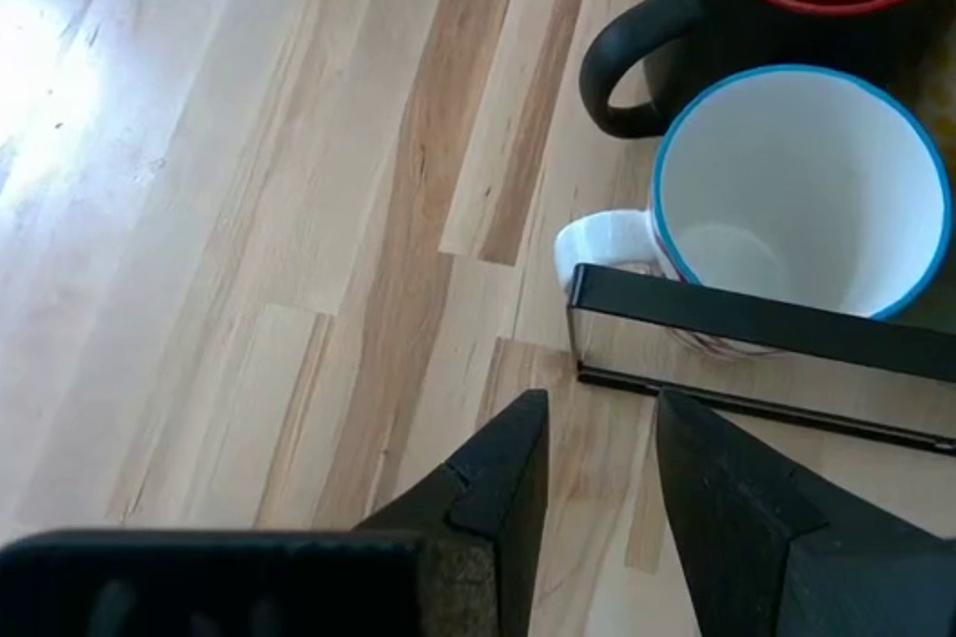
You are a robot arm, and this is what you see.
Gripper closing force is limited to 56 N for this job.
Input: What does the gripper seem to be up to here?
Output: It seems to be approaching the mugs and the black metal frame, perhaps to pick up or move one of them.
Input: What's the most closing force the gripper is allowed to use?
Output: 56 N
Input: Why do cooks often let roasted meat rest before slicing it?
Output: Resting helps the meat hold on to its juices when it is cut.
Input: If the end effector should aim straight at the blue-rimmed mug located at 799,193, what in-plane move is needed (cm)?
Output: 8.0 right, then 2.3 up
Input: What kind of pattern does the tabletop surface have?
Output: Wood grain in light and darker brown strips
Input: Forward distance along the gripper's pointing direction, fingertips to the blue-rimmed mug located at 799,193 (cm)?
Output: 12.5
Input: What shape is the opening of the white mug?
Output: Round
